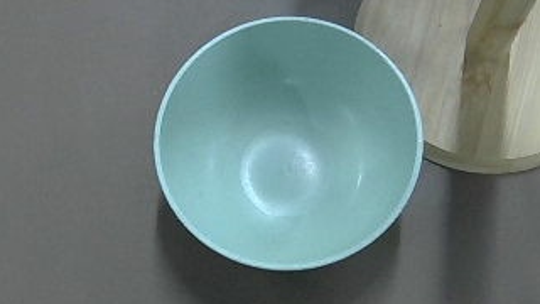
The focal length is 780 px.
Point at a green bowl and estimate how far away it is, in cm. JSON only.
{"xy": [287, 127], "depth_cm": 44.2}
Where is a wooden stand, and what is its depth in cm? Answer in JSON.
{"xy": [502, 29], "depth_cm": 40.5}
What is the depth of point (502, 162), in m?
0.428
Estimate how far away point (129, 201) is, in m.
0.452
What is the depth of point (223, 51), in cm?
41.3
